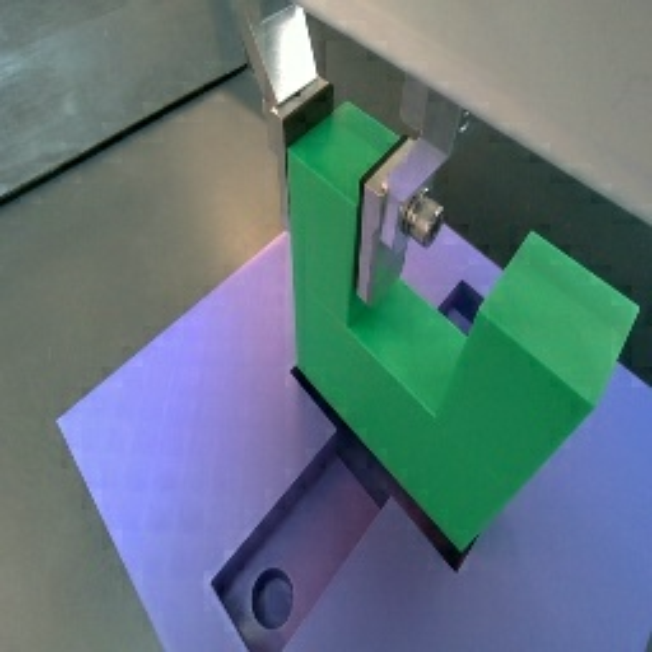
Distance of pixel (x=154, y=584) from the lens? 6.3 inches from the camera.
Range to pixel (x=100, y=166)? 14.6 inches.
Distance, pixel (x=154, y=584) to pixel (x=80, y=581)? They're about 3.2 inches apart.
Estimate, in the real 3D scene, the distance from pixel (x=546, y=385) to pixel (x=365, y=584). The distance is about 4.0 inches.
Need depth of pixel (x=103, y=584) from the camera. Somewhere near 8.2 inches.
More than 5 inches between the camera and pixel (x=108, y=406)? Yes
